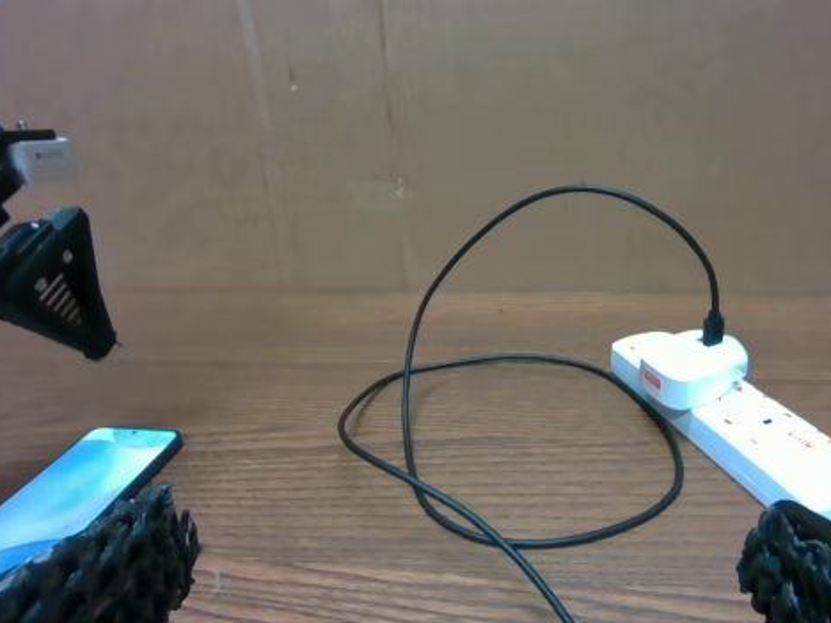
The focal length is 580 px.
If only the left half of the picture were kept, would the phone be cropped out? -> no
Listing them right to left as the camera sees them, which should I name first, the power strip or the phone? -> the power strip
If a perception system reported the power strip's side relative to the gripper in the camera view with left and right swapped by a bug, which side would it report, right or left? -> left
